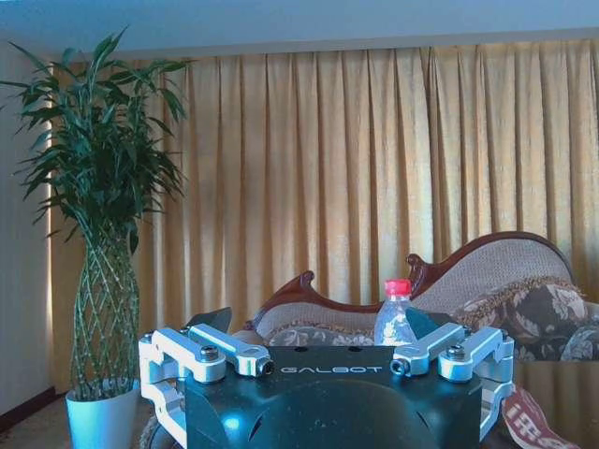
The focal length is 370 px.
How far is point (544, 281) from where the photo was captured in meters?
1.650

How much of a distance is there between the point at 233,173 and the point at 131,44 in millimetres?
1002

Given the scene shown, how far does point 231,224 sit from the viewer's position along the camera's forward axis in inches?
99.95

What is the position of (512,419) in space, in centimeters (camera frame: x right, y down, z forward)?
(27.7, 24.9, 47.8)

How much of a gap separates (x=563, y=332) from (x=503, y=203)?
113.5 centimetres

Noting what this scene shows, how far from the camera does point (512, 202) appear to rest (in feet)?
8.125

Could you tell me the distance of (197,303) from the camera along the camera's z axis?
2528 millimetres

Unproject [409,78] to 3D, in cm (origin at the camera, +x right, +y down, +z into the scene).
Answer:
(73.9, -103.0, 249.0)

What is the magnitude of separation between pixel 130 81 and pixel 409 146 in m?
1.788

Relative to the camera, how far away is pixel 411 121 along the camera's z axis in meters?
2.476

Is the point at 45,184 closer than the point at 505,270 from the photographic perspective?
No

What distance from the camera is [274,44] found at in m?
2.374

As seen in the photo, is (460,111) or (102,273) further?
(460,111)

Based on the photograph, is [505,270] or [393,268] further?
[393,268]

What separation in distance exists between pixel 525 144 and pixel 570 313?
1.347 meters

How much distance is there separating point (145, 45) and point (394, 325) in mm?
2482

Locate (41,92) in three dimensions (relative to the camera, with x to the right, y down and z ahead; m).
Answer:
(-1.304, -0.693, 1.839)

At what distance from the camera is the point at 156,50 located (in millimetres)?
2374

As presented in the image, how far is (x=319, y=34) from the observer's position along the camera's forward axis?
222.6 cm

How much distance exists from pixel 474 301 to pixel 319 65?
1.810 metres

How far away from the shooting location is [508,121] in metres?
2.490
